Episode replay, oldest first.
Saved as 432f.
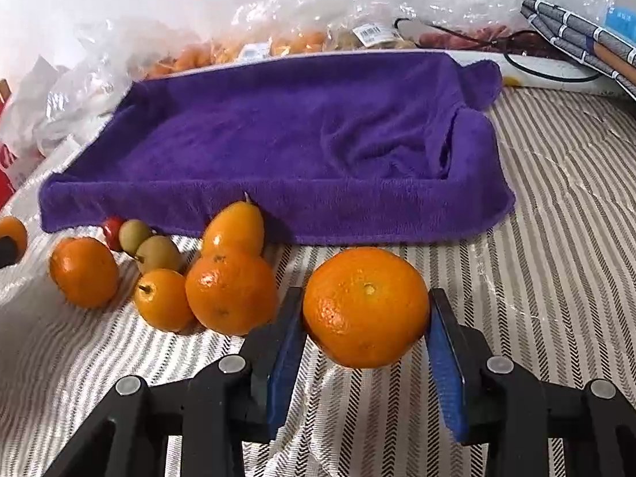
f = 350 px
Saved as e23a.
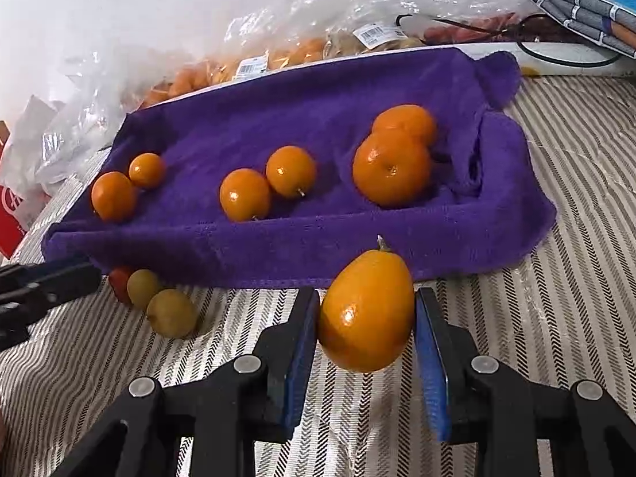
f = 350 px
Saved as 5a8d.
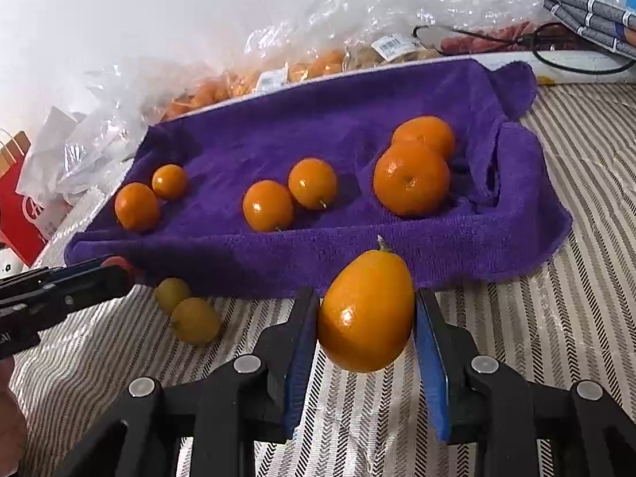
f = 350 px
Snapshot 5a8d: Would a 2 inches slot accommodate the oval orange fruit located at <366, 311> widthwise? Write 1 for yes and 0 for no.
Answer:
1
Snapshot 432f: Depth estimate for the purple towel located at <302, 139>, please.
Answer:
10.5 inches
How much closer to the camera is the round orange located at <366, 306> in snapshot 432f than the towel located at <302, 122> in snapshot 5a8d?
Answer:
9.3 inches
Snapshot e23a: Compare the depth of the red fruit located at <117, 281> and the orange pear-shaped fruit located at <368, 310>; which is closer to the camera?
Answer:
the orange pear-shaped fruit
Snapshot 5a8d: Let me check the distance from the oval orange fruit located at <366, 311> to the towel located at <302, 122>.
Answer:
10.5 inches
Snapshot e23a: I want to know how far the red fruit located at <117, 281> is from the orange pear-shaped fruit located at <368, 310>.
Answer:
7.0 inches
